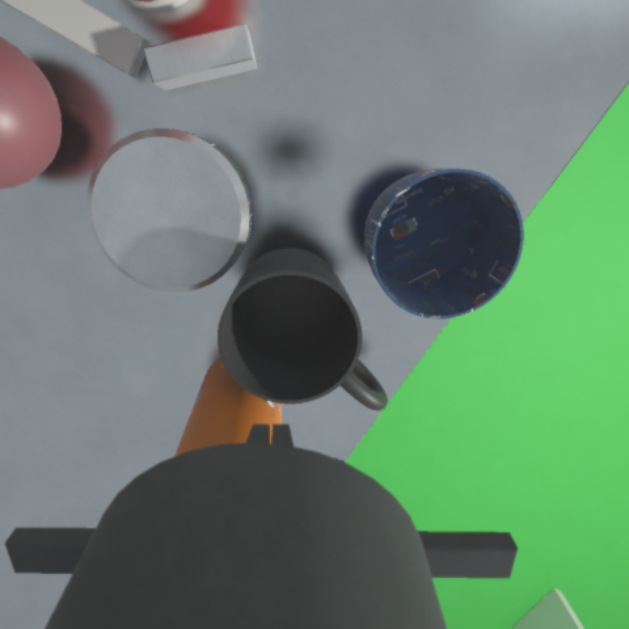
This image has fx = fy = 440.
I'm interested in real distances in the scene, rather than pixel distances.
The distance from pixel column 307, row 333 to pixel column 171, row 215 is 11.2 centimetres.
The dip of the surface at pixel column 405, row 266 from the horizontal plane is 0 deg.
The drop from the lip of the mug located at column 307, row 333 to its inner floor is 6.2 centimetres.
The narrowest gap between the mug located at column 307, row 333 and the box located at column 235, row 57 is 9.7 centimetres.
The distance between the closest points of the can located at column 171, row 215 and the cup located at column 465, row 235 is 6.3 centimetres.
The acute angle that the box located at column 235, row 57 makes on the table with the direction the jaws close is 12 deg.
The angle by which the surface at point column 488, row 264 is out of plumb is 4 deg.
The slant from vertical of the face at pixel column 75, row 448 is 90 deg.
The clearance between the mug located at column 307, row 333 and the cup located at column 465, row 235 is 1.6 centimetres.
